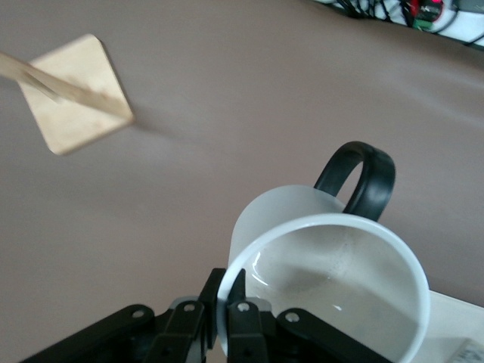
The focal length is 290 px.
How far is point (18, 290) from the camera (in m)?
0.540
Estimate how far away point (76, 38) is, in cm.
51.3
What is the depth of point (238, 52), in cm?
50.6
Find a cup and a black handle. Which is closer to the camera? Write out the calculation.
Cup: pixel (314, 253), depth: about 20.1 cm
Black handle: pixel (370, 197), depth: about 12.4 cm
Compare the depths: 12.4 < 20.1
Answer: black handle
